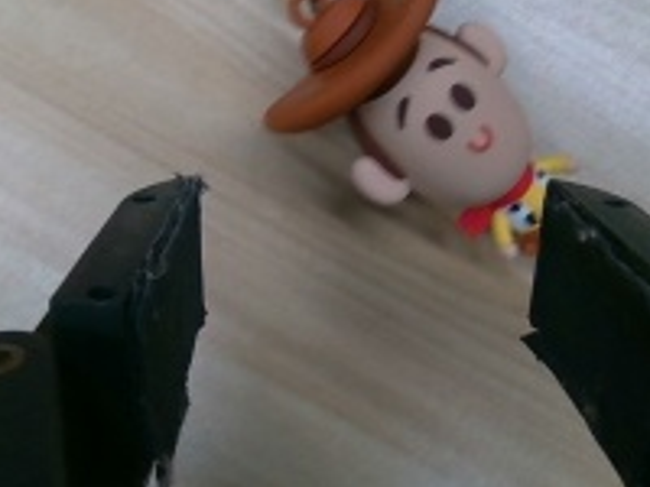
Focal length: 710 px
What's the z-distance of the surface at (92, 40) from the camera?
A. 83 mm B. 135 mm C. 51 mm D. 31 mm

B

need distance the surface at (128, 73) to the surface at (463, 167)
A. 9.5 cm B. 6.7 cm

B

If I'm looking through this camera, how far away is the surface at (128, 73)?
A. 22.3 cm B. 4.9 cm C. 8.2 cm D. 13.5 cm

D

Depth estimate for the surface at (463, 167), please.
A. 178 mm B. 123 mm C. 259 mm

B

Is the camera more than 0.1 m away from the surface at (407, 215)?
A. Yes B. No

A

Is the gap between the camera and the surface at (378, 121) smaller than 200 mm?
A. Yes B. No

A

